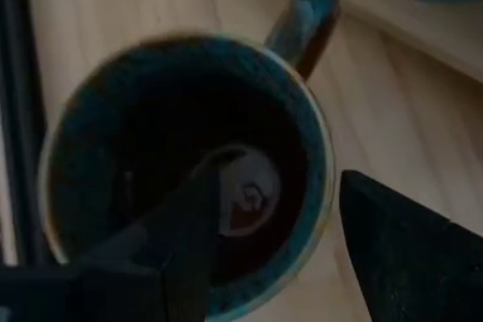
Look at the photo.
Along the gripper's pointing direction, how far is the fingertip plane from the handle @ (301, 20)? Approximately 50 millimetres.
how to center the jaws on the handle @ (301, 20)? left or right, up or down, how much You'd go 7 millimetres right and 39 millimetres up.
